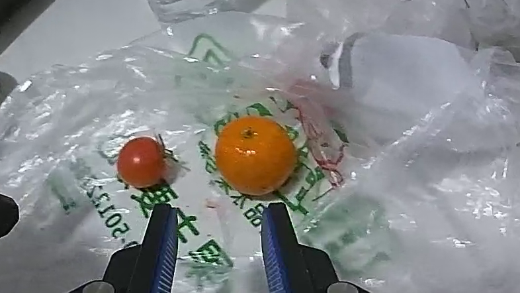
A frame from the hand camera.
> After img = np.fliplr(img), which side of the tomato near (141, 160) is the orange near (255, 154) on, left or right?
left
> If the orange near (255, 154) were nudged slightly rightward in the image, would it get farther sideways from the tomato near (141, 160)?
yes
